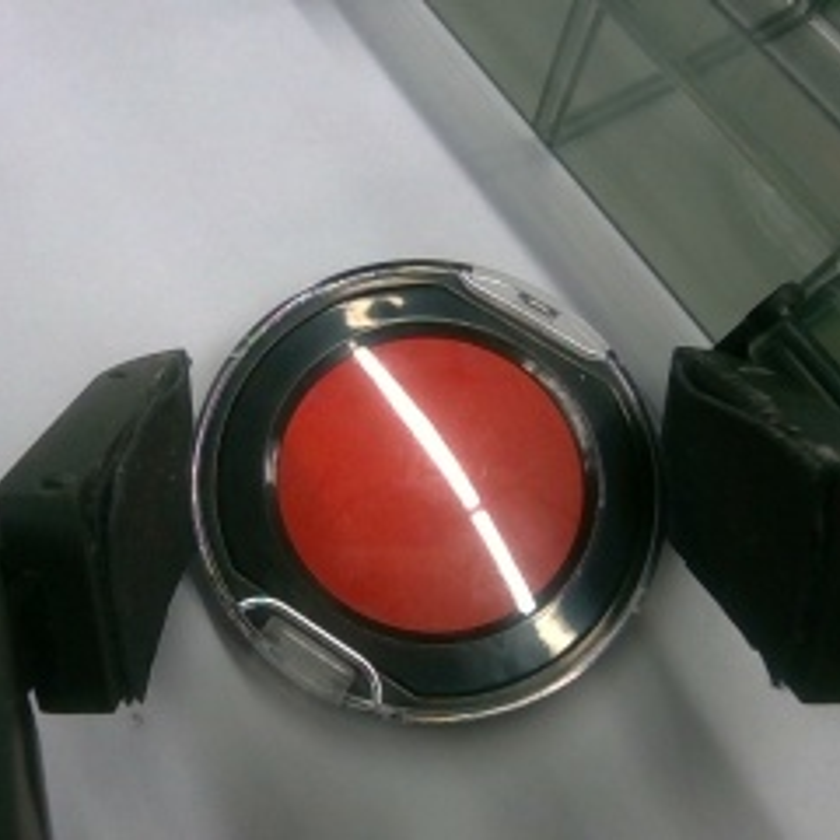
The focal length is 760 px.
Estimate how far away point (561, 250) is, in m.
0.120
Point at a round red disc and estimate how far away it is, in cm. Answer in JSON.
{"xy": [432, 481], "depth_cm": 9.1}
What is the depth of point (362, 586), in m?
0.087
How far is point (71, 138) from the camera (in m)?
0.125
